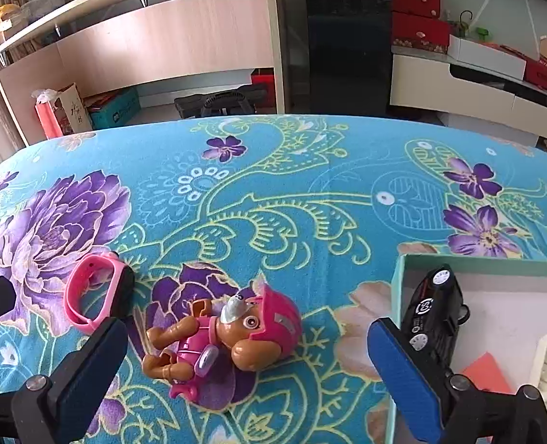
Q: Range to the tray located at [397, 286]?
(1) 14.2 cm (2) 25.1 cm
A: (1)
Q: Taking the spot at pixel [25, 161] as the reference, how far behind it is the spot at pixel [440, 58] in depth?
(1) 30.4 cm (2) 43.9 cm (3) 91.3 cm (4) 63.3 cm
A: (4)
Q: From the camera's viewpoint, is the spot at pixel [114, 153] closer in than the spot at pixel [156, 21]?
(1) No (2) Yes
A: (2)
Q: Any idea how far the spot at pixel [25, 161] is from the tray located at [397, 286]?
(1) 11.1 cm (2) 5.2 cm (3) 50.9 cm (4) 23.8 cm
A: (3)
